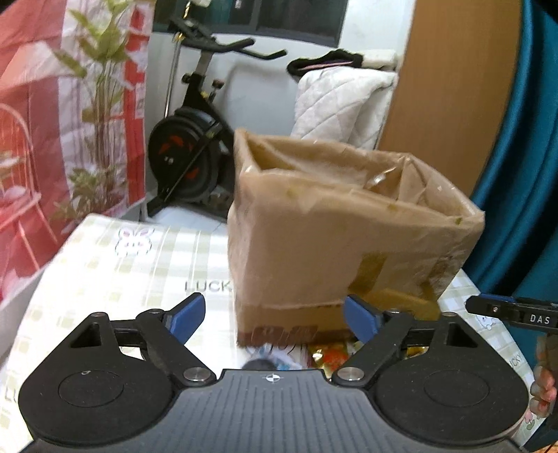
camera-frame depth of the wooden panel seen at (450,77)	46 centimeters
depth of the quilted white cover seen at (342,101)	72 centimeters
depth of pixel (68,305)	30 centimeters
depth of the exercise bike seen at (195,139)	114 centimeters
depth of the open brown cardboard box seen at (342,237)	22 centimeters
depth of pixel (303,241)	22 centimeters
